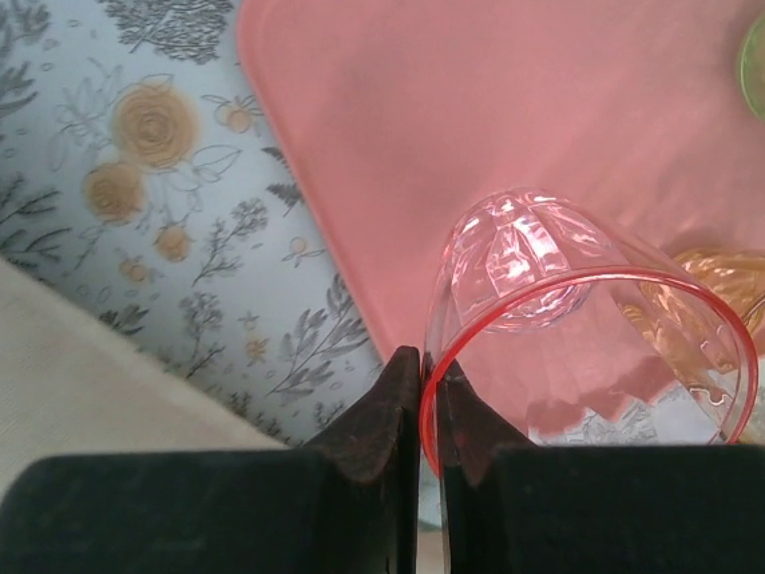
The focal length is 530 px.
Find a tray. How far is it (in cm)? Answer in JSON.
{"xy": [420, 94], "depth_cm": 25.1}
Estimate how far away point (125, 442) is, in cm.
18.5
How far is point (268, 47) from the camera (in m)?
0.24
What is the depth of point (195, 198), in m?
0.27
